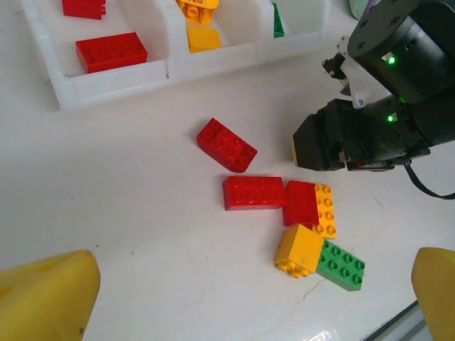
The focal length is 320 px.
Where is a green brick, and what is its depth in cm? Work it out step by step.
Location: (339, 266)
Endpoints: (332, 281), (349, 253)
Apparent size = √((349 - 332)² + (281 - 253)²) = 33 px
Physical size ≈ 3.5 cm
Distance = focal length × physical size / apparent size = 320 × 3.5 / 33 = 33.9 cm
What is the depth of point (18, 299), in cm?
6.5
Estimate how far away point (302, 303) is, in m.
0.32
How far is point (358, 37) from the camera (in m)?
0.23
